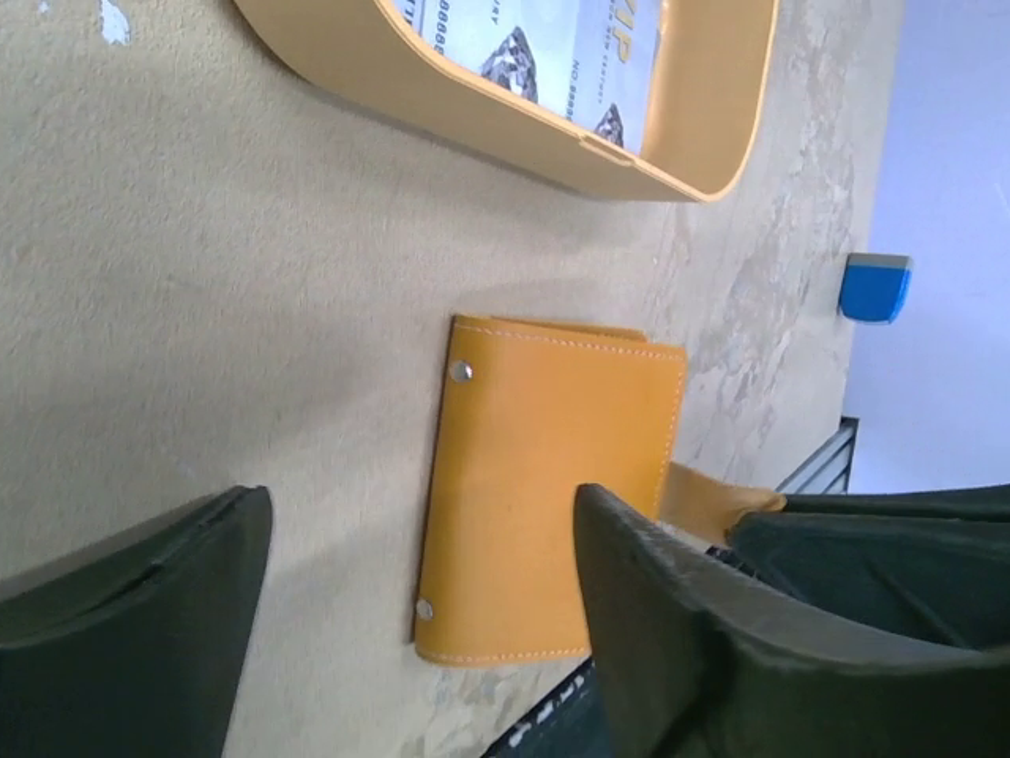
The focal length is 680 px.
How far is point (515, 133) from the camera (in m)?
0.15
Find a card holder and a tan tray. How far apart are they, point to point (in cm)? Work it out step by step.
Card holder: pixel (564, 390), depth ≈ 19.8 cm
Tan tray: pixel (344, 40), depth ≈ 11.8 cm
Gap in the image plane ≈ 8.0 cm
Depth gap = 19.8 - 11.8 = 8.0 cm
Straight-line distance = sqrt(gap in the image plane^2 + depth gap^2) = sqrt(8.0^2 + 8.0^2) = 11.3 cm
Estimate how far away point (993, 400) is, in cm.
56.1
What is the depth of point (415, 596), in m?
0.21
